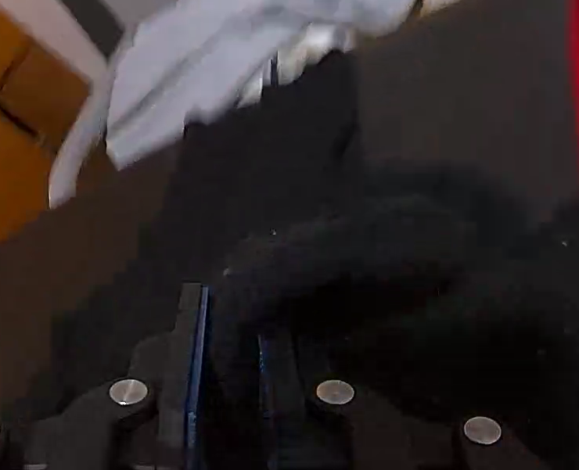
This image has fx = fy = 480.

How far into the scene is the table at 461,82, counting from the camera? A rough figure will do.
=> I'd estimate 28 cm.
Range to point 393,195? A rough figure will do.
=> Roughly 27 cm.
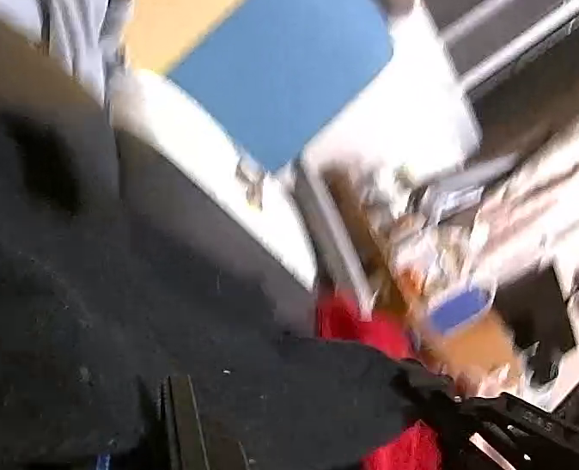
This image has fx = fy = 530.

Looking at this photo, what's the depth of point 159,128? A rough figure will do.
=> Somewhere near 73 cm.
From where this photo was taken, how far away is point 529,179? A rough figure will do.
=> It's about 188 cm away.
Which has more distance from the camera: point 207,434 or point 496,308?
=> Point 496,308 sits farther back.
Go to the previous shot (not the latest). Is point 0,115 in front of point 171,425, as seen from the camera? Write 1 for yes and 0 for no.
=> 0
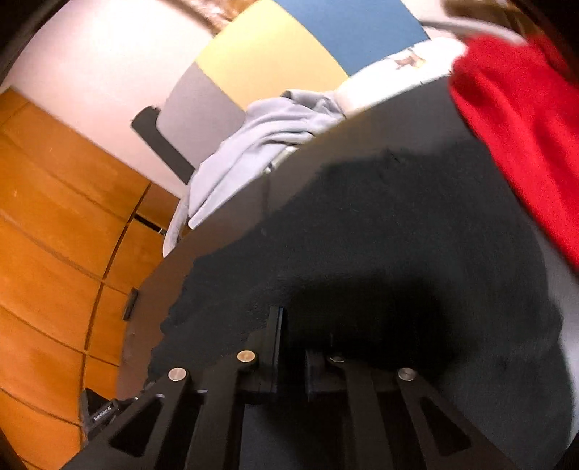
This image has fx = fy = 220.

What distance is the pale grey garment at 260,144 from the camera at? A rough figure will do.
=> It's roughly 59 cm from the lens.
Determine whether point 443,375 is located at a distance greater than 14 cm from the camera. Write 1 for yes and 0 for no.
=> 0
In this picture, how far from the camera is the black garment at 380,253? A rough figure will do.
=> 12 cm or so.
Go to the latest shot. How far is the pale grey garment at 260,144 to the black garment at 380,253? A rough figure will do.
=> approx 57 cm
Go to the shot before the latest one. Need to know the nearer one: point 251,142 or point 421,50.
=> Point 251,142 sits closer.
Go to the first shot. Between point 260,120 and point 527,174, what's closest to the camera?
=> Point 527,174.
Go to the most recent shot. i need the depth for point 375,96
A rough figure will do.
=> Close to 40 cm.
